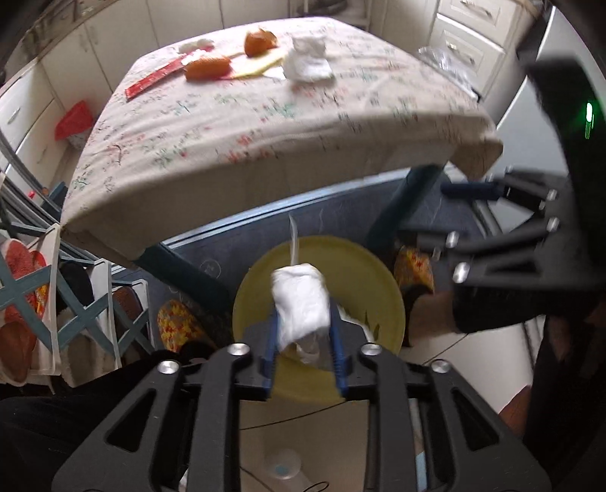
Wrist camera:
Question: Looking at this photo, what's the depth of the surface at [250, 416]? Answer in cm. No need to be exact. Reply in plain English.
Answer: The camera sees the surface at [250, 416] at a depth of 42 cm.

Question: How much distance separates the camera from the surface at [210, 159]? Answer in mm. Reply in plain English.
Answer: The surface at [210, 159] is at a depth of 145 mm.

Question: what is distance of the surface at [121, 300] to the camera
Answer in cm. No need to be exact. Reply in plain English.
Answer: The surface at [121, 300] sits 43 cm from the camera.

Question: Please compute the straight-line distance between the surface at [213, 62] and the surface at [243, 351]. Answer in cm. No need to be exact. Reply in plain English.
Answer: The segment joining the surface at [213, 62] and the surface at [243, 351] has a length of 30 cm.

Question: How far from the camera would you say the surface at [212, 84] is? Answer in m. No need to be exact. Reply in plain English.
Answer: The camera sees the surface at [212, 84] at a depth of 0.20 m.

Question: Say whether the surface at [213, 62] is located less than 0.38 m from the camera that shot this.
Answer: Yes.

